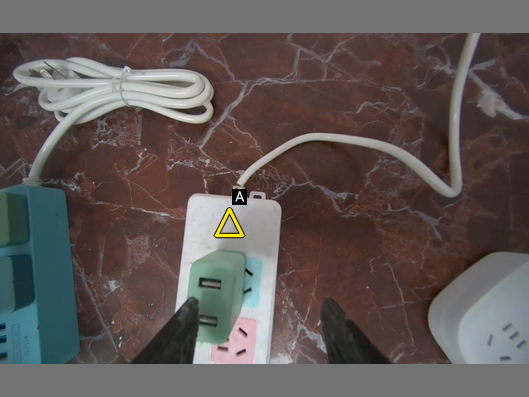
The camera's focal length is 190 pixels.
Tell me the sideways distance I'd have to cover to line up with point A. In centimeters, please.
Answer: left 2.1 cm
